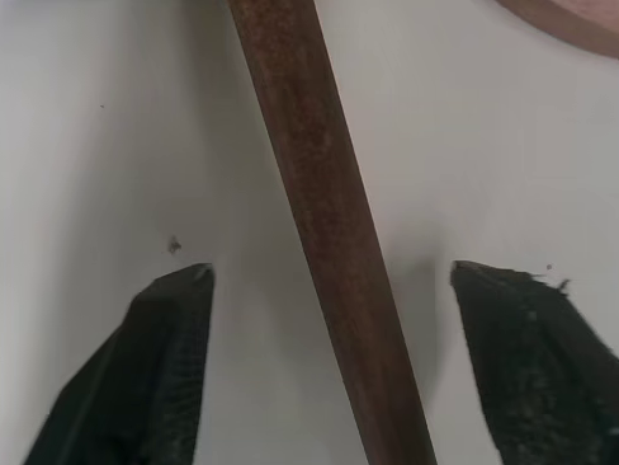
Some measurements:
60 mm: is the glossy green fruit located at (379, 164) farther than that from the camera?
I can't spot any glossy green fruit.
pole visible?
Yes.
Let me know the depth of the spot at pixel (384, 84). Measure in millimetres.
119 mm from the camera.
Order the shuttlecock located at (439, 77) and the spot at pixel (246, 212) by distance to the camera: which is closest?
I can't answer that: there isn't a shuttlecock in the photo.
